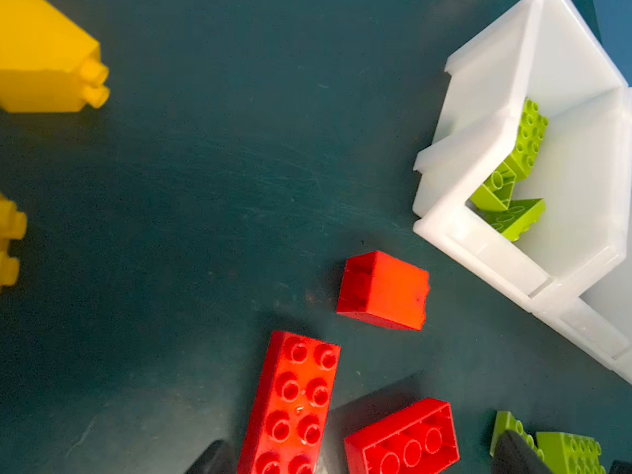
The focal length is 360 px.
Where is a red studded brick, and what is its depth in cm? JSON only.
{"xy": [289, 411], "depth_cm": 16.9}
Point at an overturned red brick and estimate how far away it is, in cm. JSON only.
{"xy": [401, 453], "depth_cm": 19.6}
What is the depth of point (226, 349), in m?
0.17
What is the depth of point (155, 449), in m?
0.15
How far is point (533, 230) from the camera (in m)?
0.28
